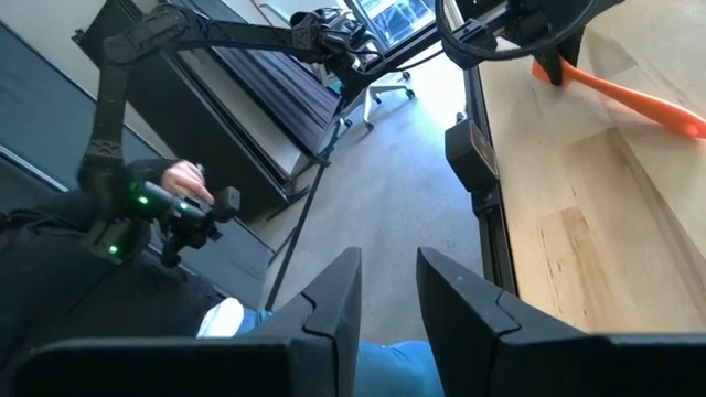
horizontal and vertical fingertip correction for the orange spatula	21 cm right, 2 cm up
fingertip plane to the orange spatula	15 cm
